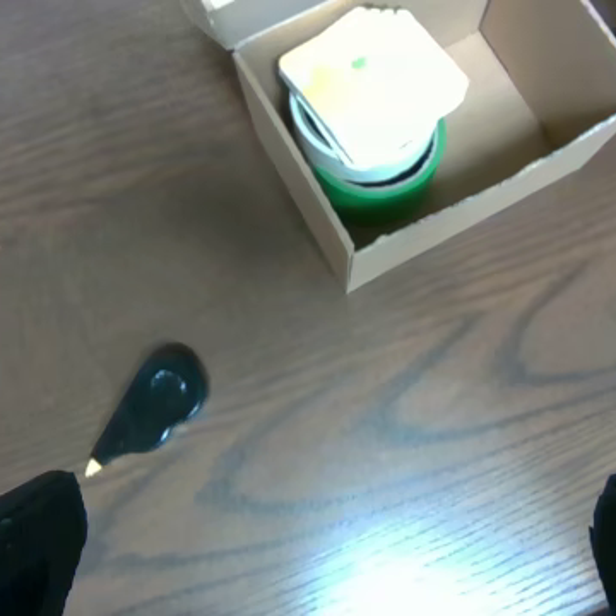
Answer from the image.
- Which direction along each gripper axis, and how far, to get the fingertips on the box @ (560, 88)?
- 14.9 cm to the right, 4.3 cm up and 32.1 cm forward
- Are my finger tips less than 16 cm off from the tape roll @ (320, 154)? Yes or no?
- no
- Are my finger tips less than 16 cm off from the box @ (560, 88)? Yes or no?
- no
